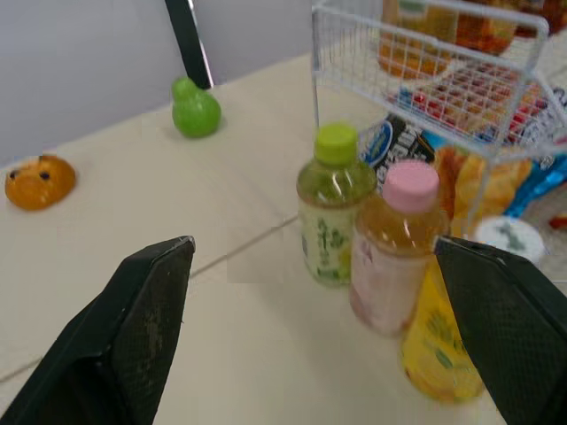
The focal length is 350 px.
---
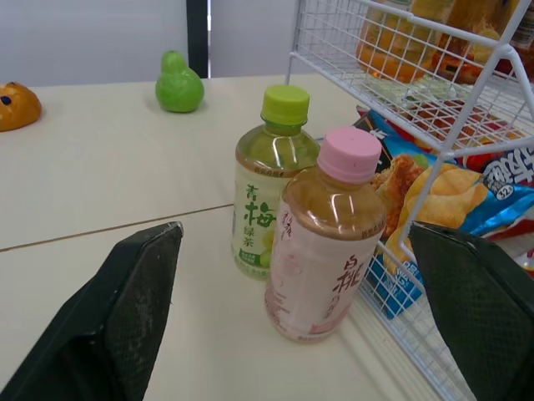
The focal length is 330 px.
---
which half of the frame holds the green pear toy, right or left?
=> left
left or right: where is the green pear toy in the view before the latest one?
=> left
